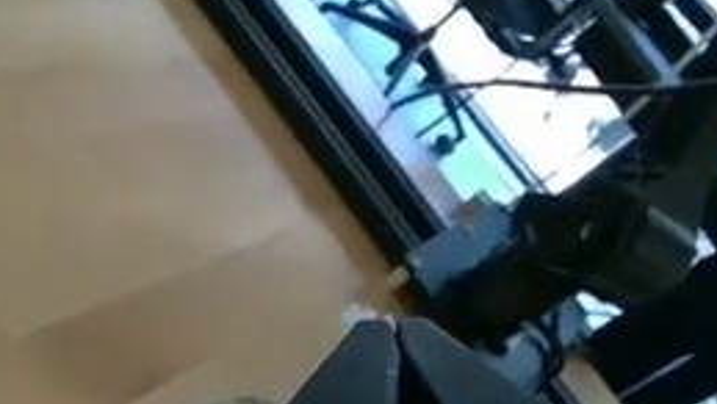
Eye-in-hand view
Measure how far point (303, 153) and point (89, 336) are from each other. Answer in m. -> approx. 0.276 m
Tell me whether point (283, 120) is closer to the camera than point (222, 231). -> no
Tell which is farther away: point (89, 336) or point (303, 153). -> point (303, 153)
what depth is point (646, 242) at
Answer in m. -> approx. 0.566 m
